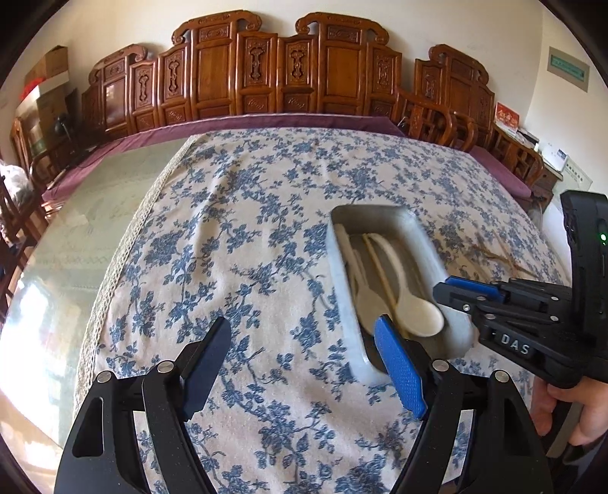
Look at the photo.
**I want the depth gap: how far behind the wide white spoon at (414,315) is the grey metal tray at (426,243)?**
1.4 inches.

